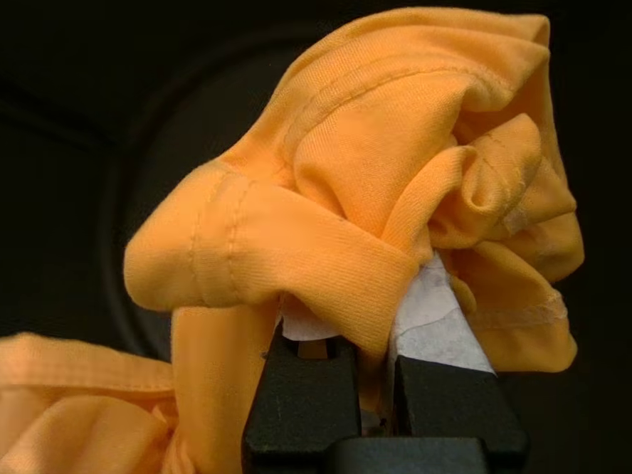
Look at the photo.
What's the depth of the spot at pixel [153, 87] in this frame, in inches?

Approx. 28.5 inches

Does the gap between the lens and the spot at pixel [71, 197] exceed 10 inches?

Yes

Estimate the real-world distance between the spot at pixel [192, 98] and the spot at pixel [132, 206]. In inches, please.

Approx. 7.8 inches

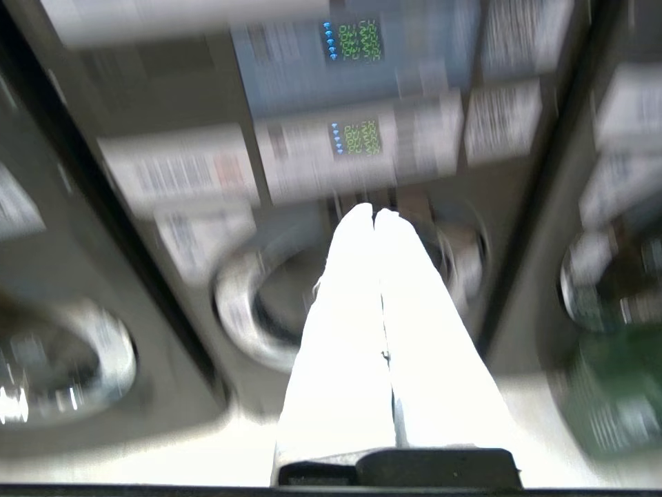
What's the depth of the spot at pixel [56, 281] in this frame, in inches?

Approx. 30.1 inches

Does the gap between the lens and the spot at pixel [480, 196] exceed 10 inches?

Yes

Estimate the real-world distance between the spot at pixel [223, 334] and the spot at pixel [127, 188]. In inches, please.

Approx. 16.5 inches

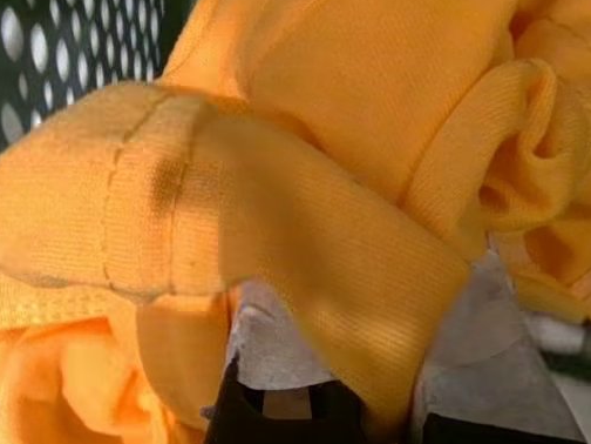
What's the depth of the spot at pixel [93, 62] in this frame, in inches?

Approx. 16.3 inches

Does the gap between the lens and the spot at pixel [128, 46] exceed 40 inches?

No

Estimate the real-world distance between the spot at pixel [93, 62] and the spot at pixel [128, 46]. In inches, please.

Approx. 2.5 inches

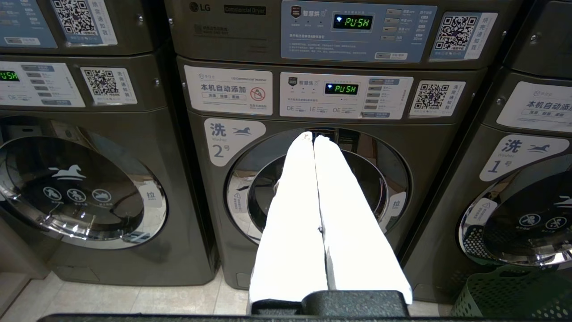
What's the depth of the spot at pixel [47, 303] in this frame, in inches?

Approx. 47.8 inches

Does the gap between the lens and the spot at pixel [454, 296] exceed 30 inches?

Yes

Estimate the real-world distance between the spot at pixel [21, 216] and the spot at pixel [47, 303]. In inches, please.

Approx. 19.4 inches

